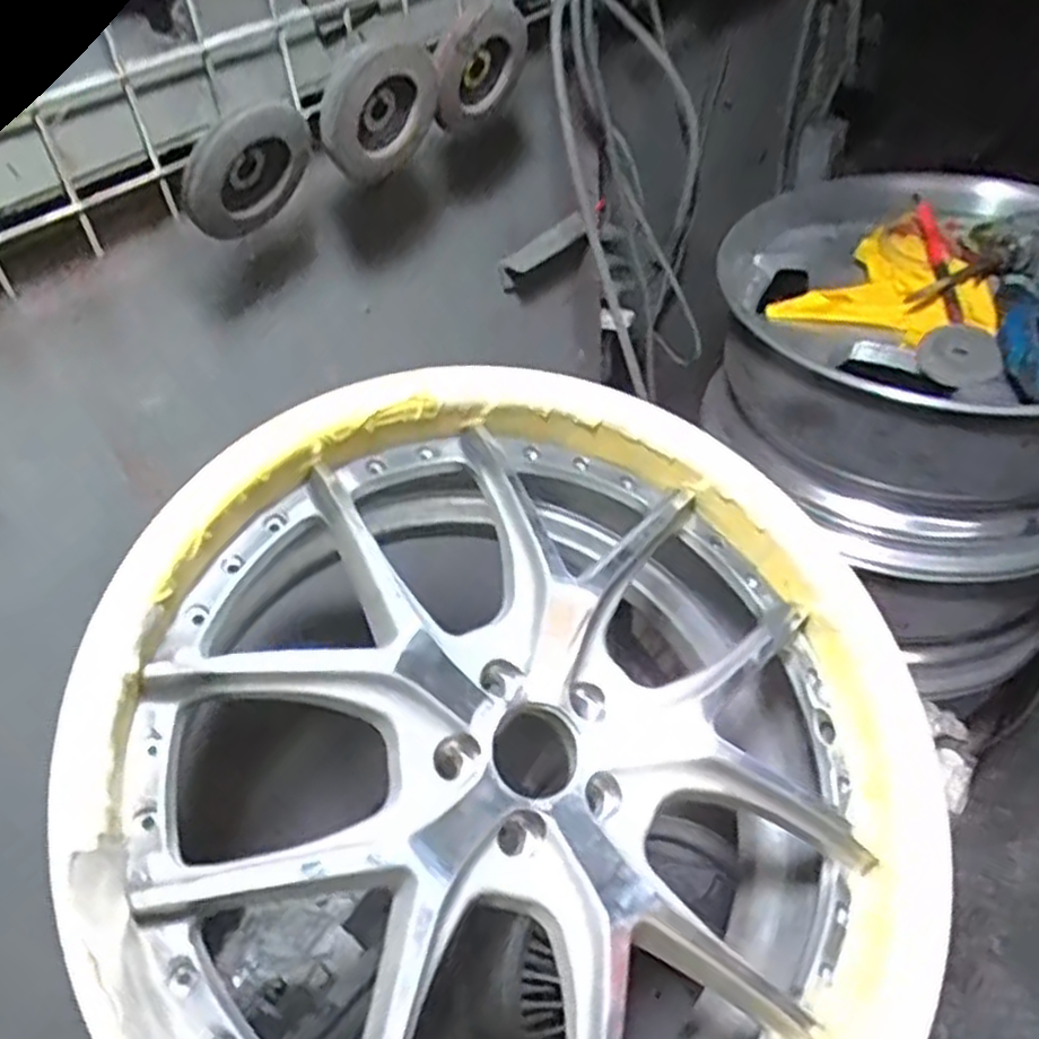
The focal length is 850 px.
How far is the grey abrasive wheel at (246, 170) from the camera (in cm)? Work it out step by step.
Edges: (246, 108), (246, 235)
Physical span ≈ 8.2 cm
Span in the image = 235 - 108 = 127 px
Depth = focal length * physical span / span in the image = 850 * 8.2 / 127 = 54.9 cm
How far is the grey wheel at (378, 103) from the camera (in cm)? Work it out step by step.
Edges: (376, 42), (376, 183)
Physical span ≈ 10.0 cm
Span in the image = 183 - 42 = 141 px
Depth = focal length * physical span / span in the image = 850 * 10.0 / 141 = 60.3 cm
